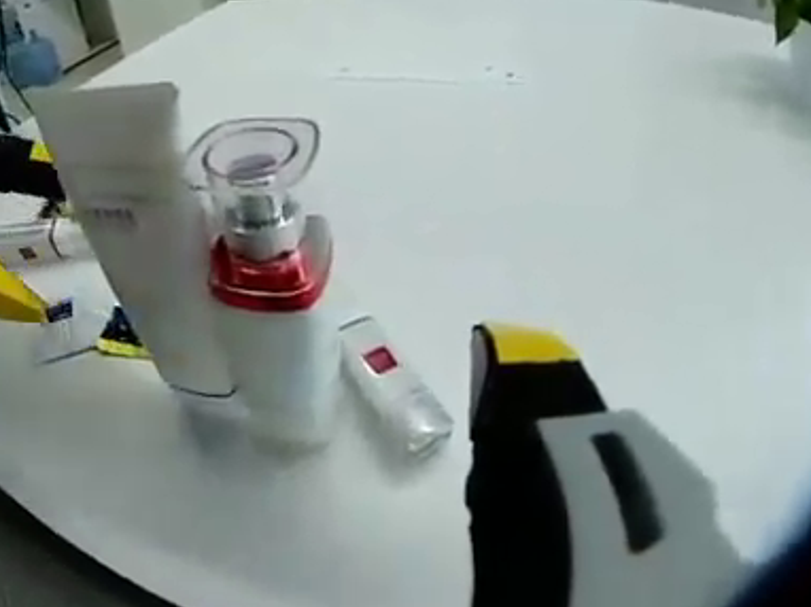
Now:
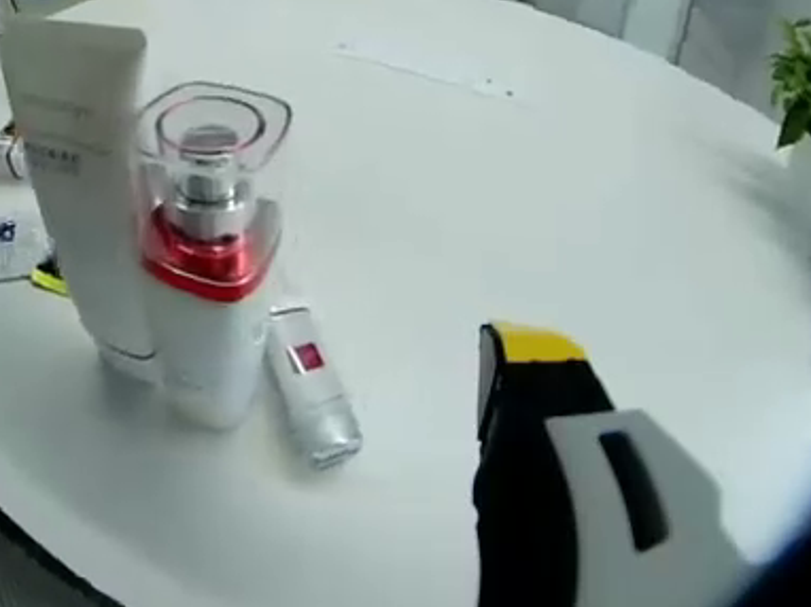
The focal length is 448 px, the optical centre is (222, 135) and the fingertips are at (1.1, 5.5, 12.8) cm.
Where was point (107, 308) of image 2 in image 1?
[182, 355]
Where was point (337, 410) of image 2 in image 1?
[419, 402]
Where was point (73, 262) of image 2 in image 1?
[142, 315]
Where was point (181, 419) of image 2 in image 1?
[270, 445]
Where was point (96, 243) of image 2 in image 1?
[161, 292]
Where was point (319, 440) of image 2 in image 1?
[409, 433]
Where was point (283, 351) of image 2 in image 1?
[356, 358]
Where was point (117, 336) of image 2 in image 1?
[197, 380]
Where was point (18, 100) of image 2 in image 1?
[65, 170]
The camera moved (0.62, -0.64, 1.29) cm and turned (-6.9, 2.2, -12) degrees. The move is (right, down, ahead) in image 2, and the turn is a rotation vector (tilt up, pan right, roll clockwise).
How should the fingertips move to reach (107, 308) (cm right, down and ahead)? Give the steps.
In image 1: (182, 355)
Lens distortion: too large to triangulate
Depth by eye ≈ 16.9 cm
Right of the camera ≈ -4.7 cm
Down from the camera ≈ 7.1 cm
From the fingertips = (right, down, depth) - fingertips = (-4.7, 7.1, 16.9) - (1.1, 5.5, 12.8) = (-5.8, 1.6, 4.1) cm
Would the fingertips close on that exact spot? no
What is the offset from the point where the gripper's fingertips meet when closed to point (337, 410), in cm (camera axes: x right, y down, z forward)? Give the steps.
In image 1: (419, 402)
Lens distortion: too large to triangulate
Depth by eye ≈ 16.7 cm
Right of the camera ≈ 5.1 cm
Down from the camera ≈ 12.2 cm
From the fingertips = (right, down, depth) - fingertips = (5.1, 12.2, 16.7) - (1.1, 5.5, 12.8) = (4.0, 6.7, 3.9) cm
Would the fingertips close on that exact spot? no
